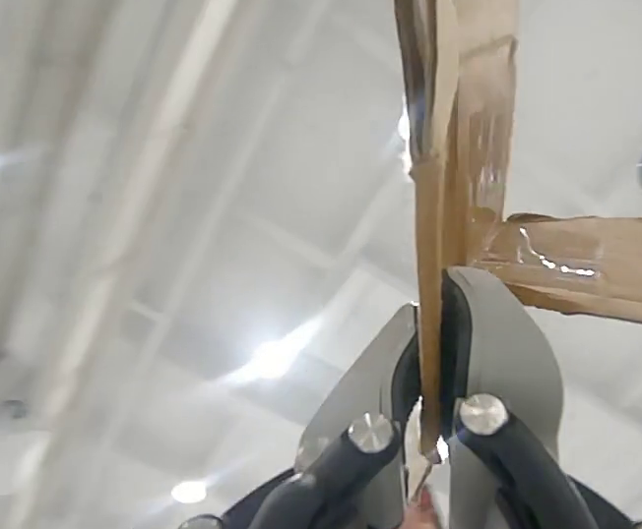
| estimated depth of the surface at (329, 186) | 4.40 m |
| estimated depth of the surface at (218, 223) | 4.72 m |
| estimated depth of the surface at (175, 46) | 4.16 m |
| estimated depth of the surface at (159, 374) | 5.29 m |
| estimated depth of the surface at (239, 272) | 4.81 m |
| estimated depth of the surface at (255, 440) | 5.34 m |
